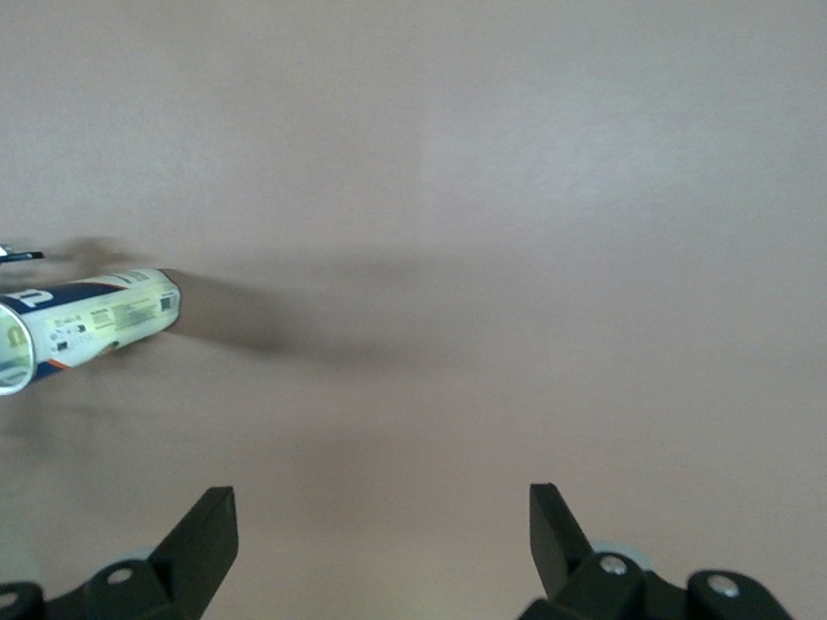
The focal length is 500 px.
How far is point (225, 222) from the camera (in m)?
0.545
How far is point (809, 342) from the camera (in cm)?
50.0
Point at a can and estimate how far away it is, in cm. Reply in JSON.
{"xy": [56, 328], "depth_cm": 41.7}
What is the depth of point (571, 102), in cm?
47.7
